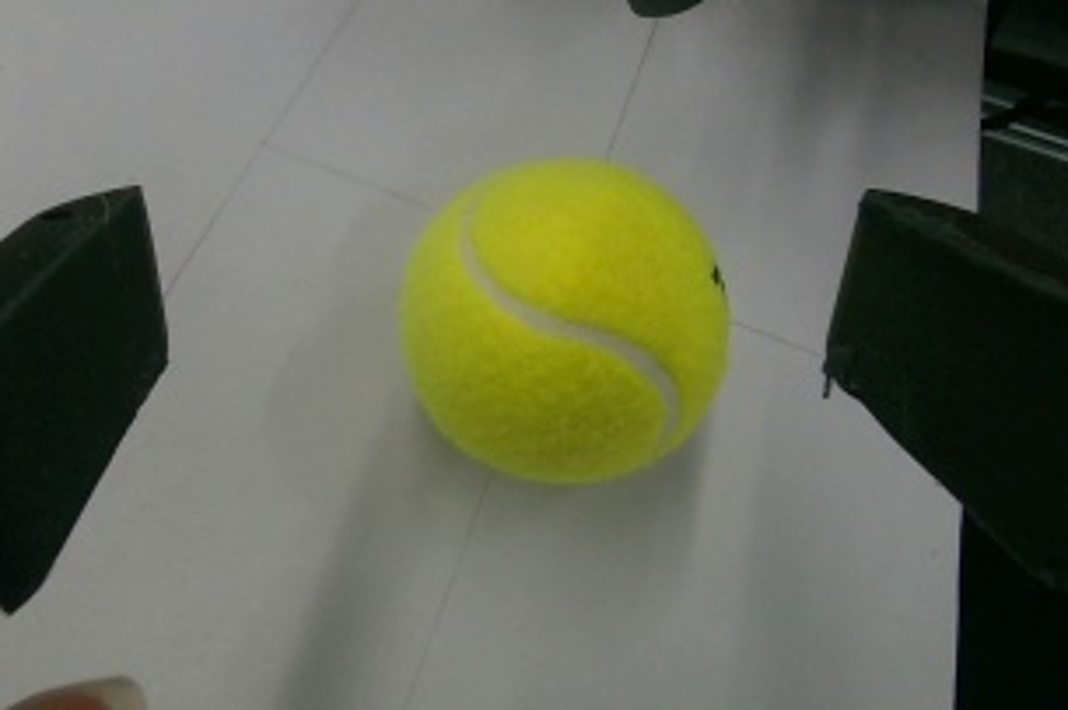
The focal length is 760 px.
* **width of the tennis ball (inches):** 2.4
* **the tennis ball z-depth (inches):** 5.1
